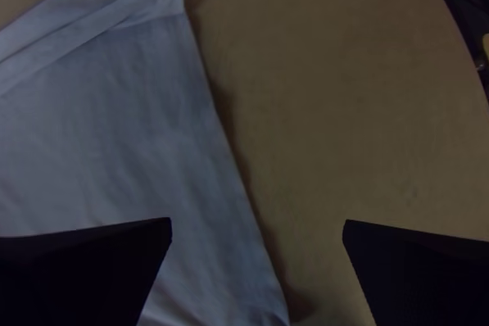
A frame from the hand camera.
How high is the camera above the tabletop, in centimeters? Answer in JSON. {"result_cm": 22.4}
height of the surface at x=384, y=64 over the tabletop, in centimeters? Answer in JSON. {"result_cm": 0.0}
